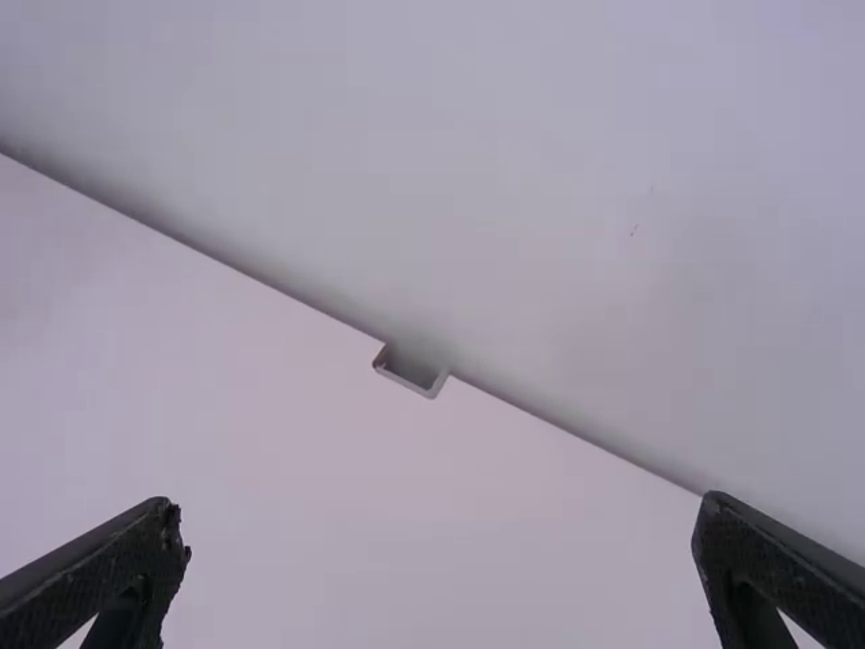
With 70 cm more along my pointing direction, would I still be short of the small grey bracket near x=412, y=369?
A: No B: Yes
A
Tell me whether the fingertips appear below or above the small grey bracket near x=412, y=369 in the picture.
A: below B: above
A
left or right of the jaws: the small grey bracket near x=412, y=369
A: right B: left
B
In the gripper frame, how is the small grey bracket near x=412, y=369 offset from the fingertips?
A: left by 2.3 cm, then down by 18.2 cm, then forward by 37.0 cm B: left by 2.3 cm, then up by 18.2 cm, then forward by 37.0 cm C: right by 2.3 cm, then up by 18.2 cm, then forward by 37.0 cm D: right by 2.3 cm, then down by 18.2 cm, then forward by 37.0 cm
A
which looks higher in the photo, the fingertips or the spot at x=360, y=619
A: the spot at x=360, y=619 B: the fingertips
B
